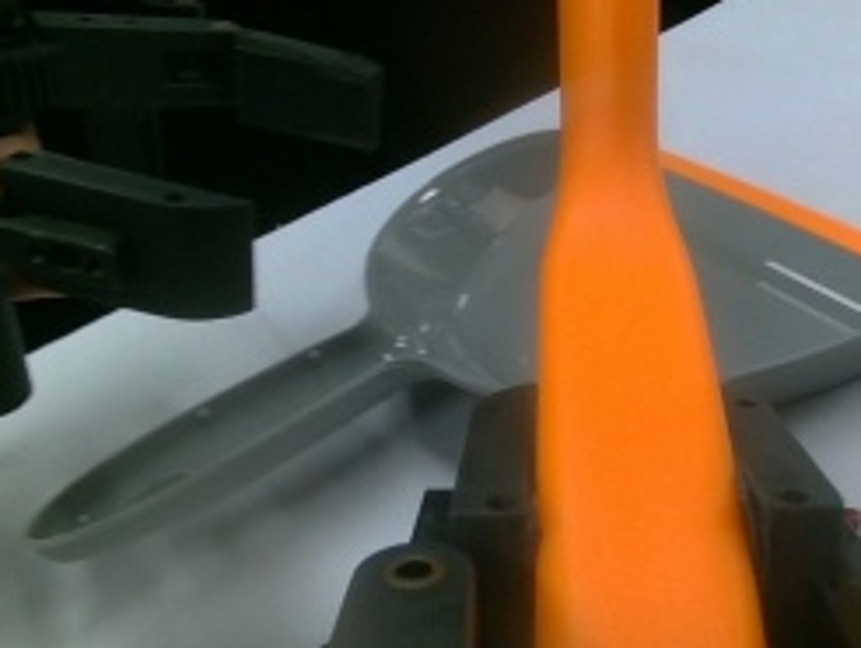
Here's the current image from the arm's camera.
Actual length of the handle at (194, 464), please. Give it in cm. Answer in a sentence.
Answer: Measured end to end, the handle at (194, 464) is approximately 9.8 centimeters.
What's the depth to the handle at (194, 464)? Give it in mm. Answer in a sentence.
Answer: Measured from the camera, the handle at (194, 464) is 198 millimeters away.
